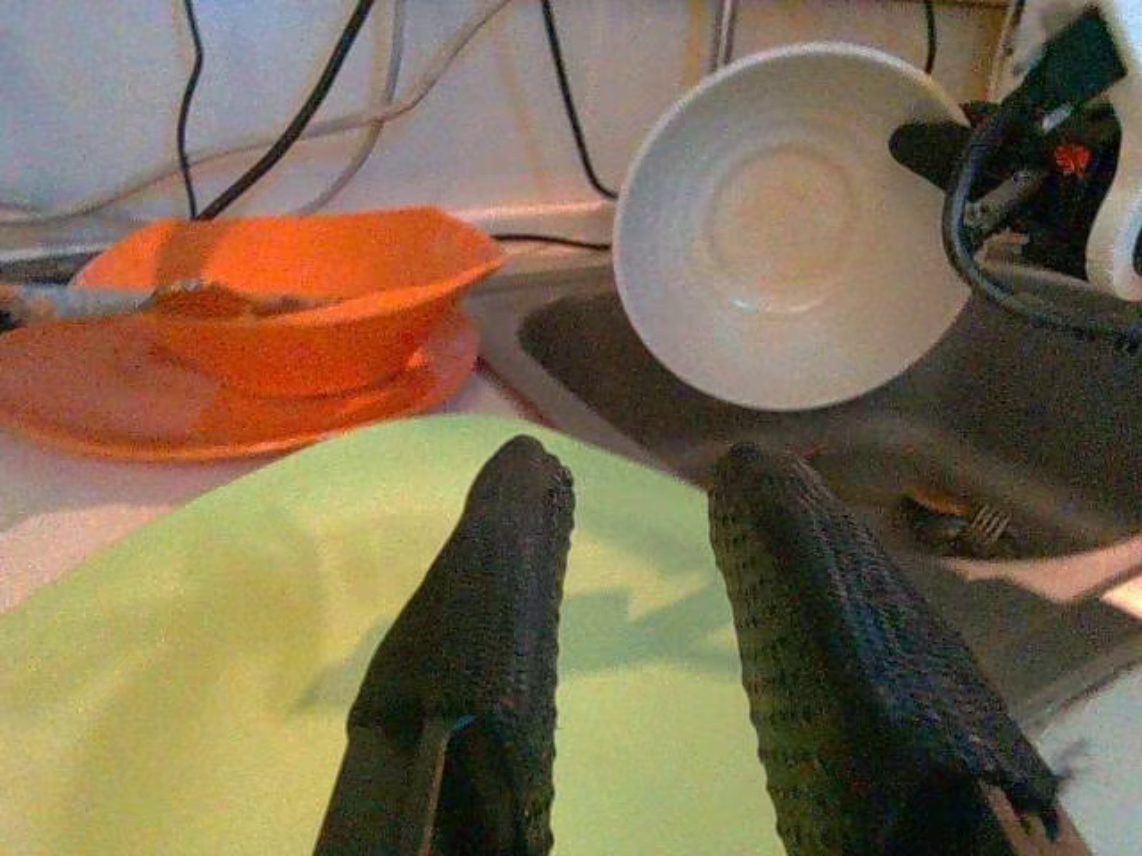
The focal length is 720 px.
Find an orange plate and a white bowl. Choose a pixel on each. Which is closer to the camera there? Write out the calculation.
Orange plate: pixel (57, 400), depth ≈ 29.8 cm
White bowl: pixel (787, 277), depth ≈ 41.0 cm
Comparison: 29.8 < 41.0
Closer: orange plate
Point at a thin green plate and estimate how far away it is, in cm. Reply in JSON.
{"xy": [181, 678], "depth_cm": 18.9}
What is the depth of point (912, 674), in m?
0.060
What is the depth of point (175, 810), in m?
0.158
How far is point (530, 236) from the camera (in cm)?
57.6
